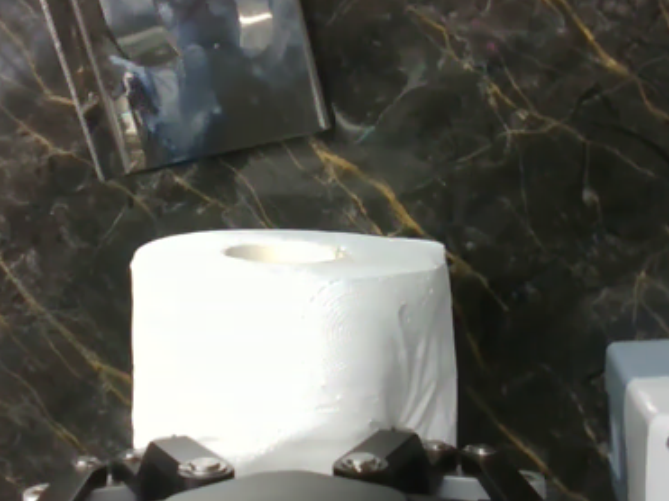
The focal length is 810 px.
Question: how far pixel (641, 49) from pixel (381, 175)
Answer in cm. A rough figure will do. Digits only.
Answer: 11

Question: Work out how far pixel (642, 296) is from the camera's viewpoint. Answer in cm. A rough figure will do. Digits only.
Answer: 34

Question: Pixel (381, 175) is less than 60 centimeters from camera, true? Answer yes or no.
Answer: Yes.

